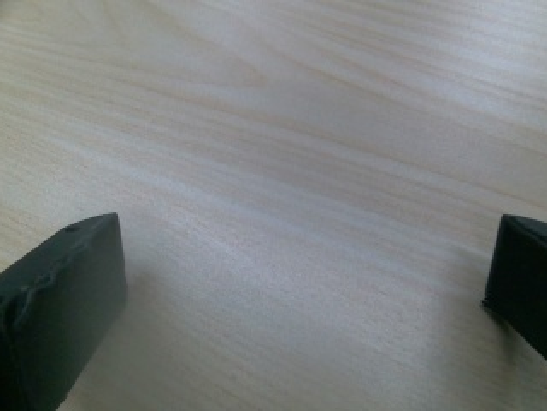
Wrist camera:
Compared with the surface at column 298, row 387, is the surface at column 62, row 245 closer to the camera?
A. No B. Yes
B

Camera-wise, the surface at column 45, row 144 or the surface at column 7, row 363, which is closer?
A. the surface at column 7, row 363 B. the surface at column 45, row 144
A

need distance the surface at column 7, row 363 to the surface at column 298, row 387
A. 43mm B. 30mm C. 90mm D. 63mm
D

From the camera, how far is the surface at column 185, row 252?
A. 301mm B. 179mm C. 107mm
C

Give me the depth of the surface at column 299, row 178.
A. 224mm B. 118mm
B

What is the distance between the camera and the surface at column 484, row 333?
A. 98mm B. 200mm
A

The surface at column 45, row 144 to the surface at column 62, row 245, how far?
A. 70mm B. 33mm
A

